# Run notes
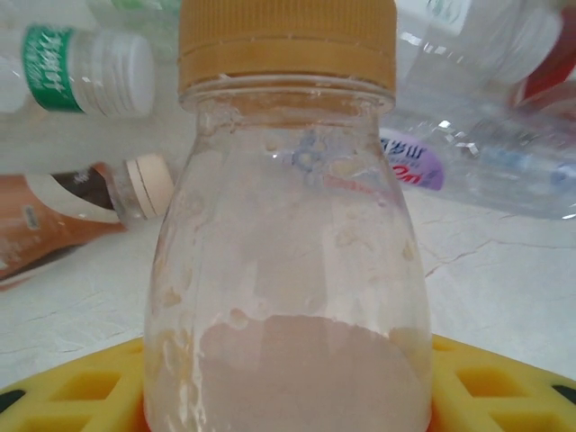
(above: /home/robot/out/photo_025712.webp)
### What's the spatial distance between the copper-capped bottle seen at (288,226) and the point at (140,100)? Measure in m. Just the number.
0.152

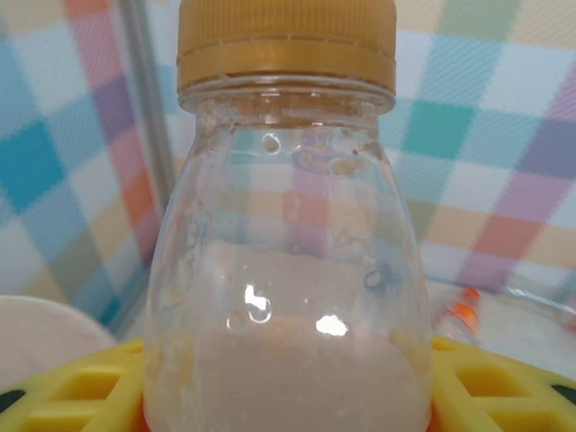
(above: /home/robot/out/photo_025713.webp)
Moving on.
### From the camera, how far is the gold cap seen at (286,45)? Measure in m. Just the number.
0.057

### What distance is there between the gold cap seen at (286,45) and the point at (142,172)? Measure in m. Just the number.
0.656

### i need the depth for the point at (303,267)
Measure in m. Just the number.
0.054

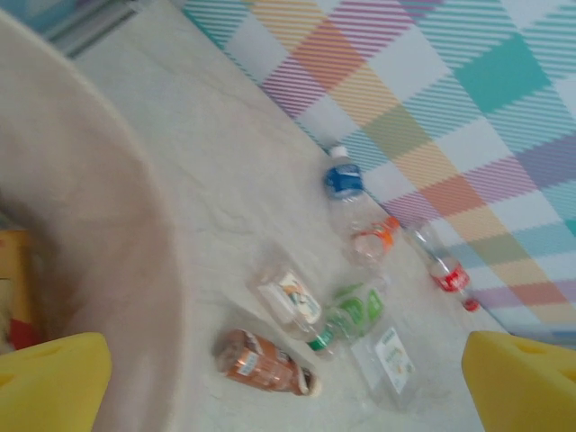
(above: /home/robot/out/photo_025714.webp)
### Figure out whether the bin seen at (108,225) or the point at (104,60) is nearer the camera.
bin seen at (108,225)

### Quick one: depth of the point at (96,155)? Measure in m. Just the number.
0.177

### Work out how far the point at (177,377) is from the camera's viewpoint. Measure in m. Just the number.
0.140

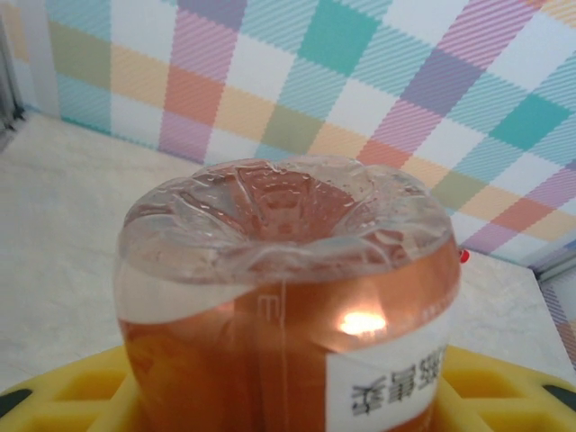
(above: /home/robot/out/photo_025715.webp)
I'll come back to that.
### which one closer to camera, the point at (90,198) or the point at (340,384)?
point at (340,384)

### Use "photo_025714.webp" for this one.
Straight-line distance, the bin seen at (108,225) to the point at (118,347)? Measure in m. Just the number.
0.069

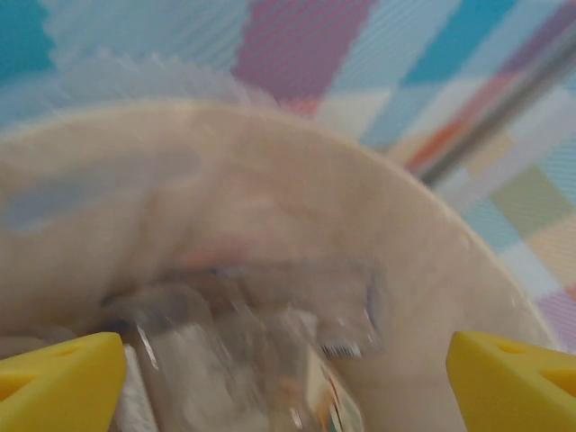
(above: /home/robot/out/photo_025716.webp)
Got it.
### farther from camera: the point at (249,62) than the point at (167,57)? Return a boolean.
True

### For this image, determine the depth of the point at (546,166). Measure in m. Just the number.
0.498

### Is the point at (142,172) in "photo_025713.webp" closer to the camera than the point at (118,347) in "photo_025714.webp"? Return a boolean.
False

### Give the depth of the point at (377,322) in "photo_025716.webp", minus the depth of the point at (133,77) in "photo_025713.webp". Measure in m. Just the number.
-0.379

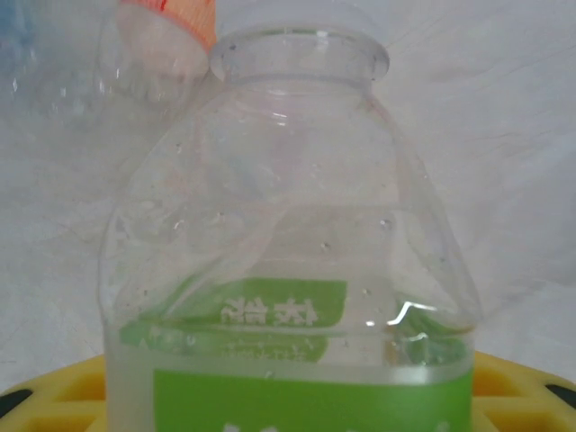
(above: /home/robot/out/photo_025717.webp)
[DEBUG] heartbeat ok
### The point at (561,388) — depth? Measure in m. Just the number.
0.062

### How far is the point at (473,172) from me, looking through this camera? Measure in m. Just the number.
0.229

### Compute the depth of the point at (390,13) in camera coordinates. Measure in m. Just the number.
0.247

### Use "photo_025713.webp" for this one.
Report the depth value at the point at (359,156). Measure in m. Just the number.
0.063

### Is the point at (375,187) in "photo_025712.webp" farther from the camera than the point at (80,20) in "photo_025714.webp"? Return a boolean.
False

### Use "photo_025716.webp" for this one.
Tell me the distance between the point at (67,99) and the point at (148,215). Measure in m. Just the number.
0.076

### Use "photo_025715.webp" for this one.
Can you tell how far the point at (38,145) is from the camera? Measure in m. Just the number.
0.566

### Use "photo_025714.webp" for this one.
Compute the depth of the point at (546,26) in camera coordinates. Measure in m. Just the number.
0.418

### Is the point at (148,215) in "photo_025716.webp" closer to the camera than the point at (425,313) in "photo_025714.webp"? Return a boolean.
True

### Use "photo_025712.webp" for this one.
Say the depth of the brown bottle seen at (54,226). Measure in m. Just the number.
0.159

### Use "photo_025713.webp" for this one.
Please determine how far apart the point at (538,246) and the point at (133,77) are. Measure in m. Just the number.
0.745

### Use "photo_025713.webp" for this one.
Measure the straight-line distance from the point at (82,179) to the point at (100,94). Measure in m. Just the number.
0.126

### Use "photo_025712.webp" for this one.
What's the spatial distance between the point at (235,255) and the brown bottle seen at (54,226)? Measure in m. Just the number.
0.144

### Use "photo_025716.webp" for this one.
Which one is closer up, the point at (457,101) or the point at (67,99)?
point at (67,99)

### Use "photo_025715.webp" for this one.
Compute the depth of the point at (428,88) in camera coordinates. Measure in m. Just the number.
0.541

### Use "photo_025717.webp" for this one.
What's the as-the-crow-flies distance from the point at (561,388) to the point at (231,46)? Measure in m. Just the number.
0.248

